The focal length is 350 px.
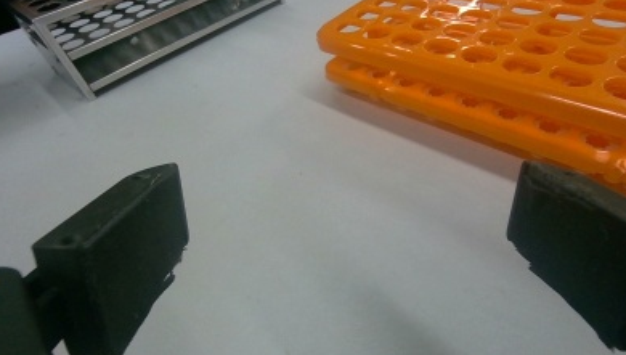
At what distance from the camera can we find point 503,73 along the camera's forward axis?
0.171 meters

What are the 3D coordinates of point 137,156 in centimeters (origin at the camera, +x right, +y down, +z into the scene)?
(-12.4, -1.5, 24.9)

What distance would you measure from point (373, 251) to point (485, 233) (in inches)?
2.15

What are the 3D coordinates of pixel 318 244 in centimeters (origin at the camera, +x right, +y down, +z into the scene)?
(0.3, 3.4, 17.5)

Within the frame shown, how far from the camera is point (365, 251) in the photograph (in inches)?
6.65

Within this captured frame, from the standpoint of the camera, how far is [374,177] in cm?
20.2

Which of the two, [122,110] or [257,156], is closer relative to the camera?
[257,156]

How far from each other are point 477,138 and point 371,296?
12.2cm

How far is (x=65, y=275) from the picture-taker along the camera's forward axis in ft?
0.194

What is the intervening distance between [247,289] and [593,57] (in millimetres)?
207

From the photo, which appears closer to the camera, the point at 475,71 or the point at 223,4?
the point at 475,71

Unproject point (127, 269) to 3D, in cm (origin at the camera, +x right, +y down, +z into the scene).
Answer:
(-3.6, 1.8, 6.8)

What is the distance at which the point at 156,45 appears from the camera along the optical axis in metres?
0.341

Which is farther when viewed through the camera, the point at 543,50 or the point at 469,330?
the point at 543,50

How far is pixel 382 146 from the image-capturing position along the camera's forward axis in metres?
0.219

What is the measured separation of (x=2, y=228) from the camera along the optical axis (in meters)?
0.218

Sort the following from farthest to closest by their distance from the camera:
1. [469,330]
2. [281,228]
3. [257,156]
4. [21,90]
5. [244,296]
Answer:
[21,90] → [257,156] → [281,228] → [244,296] → [469,330]

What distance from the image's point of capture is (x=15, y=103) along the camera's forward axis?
0.334 metres

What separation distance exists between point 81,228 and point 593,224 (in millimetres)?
96

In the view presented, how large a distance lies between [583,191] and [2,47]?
60.3 cm

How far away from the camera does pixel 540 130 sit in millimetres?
177

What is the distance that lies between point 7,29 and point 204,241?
52.8cm

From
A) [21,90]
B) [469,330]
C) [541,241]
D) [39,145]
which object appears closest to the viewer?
[541,241]
